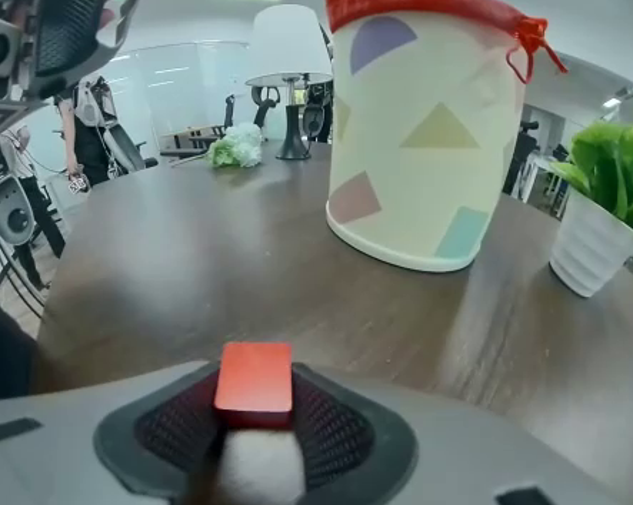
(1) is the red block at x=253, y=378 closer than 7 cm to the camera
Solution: no
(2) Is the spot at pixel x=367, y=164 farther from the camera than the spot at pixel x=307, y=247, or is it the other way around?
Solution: spot at pixel x=307, y=247
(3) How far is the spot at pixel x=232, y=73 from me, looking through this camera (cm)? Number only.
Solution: 322.9
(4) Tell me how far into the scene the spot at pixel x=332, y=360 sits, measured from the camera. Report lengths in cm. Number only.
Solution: 11.7
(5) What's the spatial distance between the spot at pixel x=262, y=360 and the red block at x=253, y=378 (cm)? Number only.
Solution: 1.0
